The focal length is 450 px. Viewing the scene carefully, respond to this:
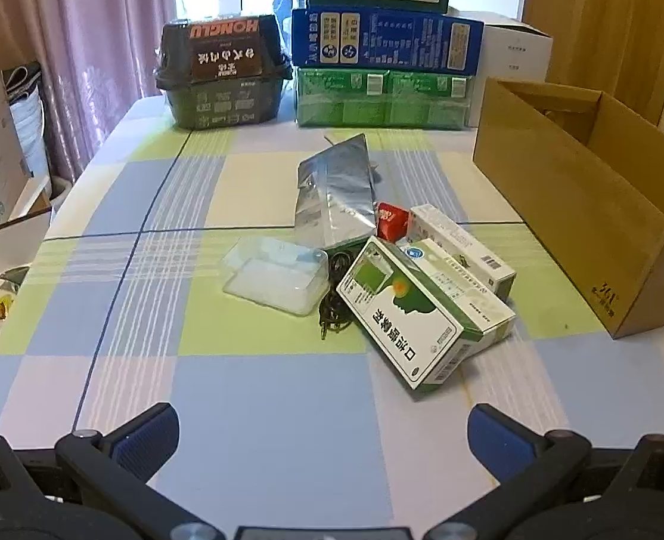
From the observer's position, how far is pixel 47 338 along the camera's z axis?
1.088 feet

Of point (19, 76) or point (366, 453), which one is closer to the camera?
point (366, 453)

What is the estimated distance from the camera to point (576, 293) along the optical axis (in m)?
0.40

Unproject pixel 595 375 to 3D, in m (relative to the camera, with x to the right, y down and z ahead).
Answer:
(0.222, 0.085, 0.321)

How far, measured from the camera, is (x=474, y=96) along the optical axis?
0.65m

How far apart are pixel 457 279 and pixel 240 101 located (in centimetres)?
43.5

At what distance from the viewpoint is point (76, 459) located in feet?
0.24

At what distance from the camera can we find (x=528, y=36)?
58.9 centimetres

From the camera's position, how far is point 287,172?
1.809ft

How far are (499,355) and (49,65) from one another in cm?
169.0

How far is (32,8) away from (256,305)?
1.57 meters

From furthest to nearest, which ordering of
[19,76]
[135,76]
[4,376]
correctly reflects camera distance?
[135,76] > [19,76] > [4,376]

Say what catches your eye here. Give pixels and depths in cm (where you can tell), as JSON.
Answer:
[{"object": "silver foil pouch", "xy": [334, 191], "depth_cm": 43.5}, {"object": "clear plastic case", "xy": [277, 274]}, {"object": "green-and-white medicine box", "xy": [414, 313], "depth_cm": 30.3}, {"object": "checked tablecloth", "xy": [244, 397], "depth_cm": 30.2}]

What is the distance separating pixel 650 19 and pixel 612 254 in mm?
857

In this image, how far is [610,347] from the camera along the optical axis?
344 mm

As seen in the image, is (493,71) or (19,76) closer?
(493,71)

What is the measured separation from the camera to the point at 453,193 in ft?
1.74

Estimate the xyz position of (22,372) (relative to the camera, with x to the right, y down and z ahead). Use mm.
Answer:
(-260, 81, 300)
